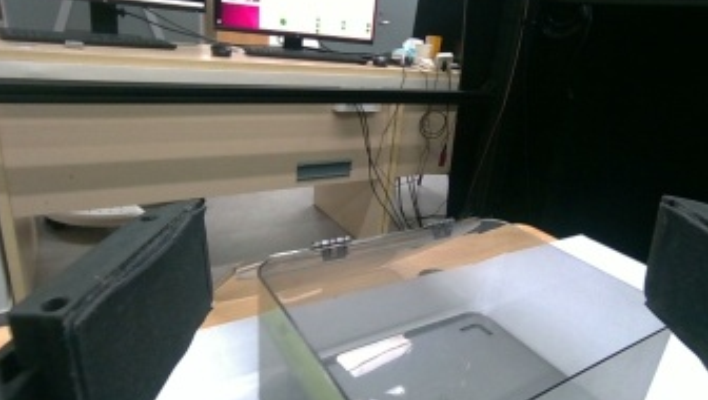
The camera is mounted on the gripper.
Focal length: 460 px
Estimate the depth separation of the wooden desk @ (194, 133) relative to the box @ (460, 354).
Answer:
0.99m.
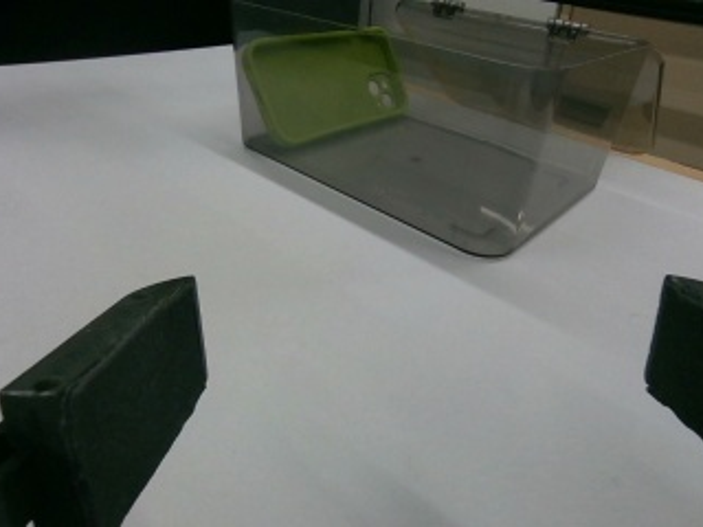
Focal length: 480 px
Estimate the depth separation of the surface at (148, 31) relative to the surface at (668, 194).
Answer:
0.54m.
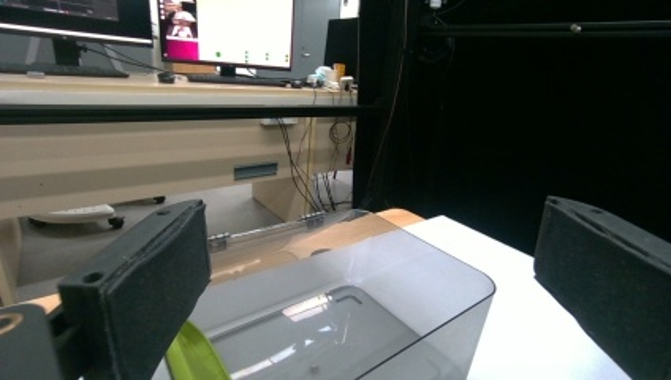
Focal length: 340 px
Estimate the depth separation of the surface at (282, 37) relative to the box @ (412, 309).
Answer:
1.37m.
